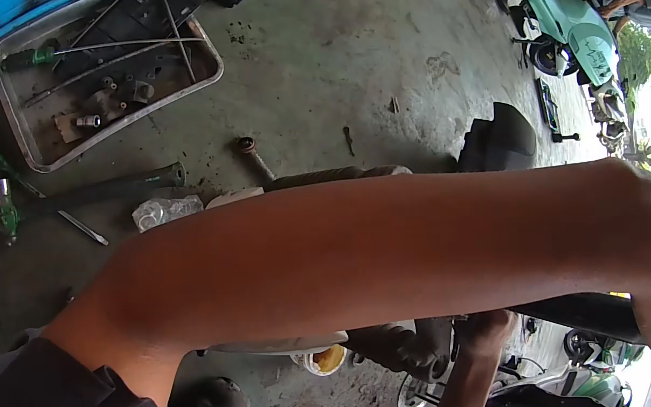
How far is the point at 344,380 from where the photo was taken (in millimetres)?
795

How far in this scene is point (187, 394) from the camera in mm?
519

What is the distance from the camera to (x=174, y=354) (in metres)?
0.14

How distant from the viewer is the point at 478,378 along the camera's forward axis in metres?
0.31

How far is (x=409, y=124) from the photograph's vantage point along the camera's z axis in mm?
983

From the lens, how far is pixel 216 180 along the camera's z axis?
606mm

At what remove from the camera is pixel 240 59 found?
0.64m

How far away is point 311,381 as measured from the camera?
0.73 meters
